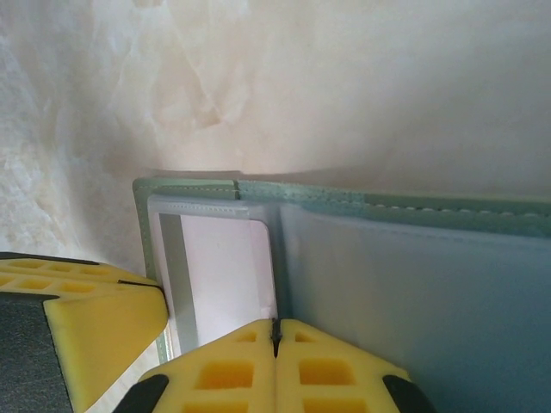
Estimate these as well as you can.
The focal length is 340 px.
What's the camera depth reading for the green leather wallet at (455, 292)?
0.066 meters

